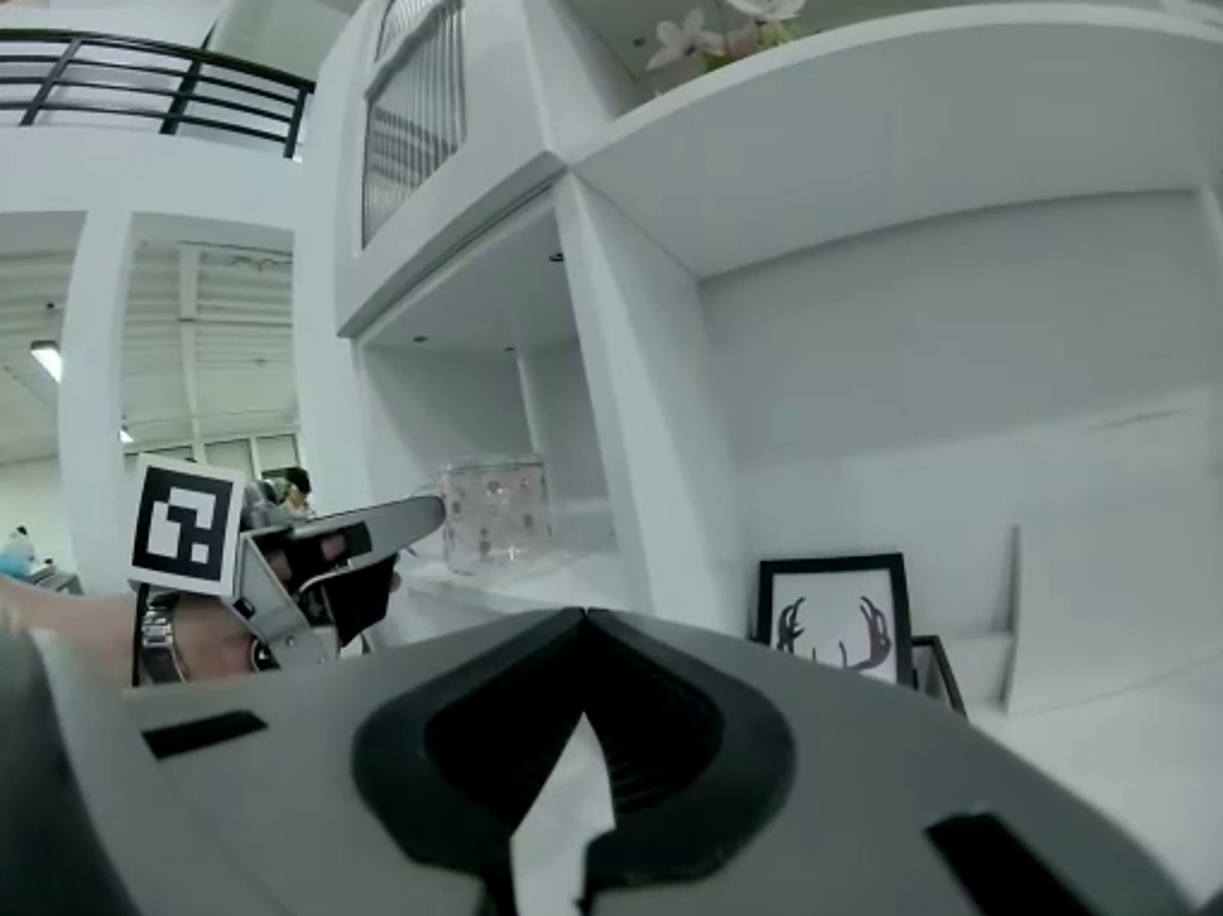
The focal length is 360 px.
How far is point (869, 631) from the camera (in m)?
0.27
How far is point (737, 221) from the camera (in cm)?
25.6
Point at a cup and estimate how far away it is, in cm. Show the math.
Location: (495, 511)
Opposite edges: (491, 462), (500, 567)
Size in pixels = √((500 - 491)² + (567 - 462)²) = 105 px
True size ≈ 8.1 cm
Depth = focal length · true size / size in pixels = 360 · 8.1 / 105 = 27.8 cm
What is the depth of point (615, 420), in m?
0.18
